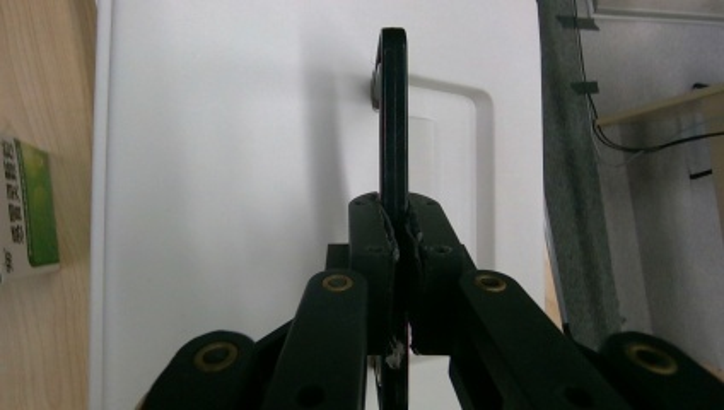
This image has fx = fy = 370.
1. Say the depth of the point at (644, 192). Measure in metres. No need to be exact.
1.5 m.
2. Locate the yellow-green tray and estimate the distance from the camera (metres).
The camera can't see the yellow-green tray from here.
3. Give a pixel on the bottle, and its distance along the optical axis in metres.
No bottle in view, so I can't say.
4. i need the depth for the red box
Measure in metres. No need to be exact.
No red box in view, so I can't say.
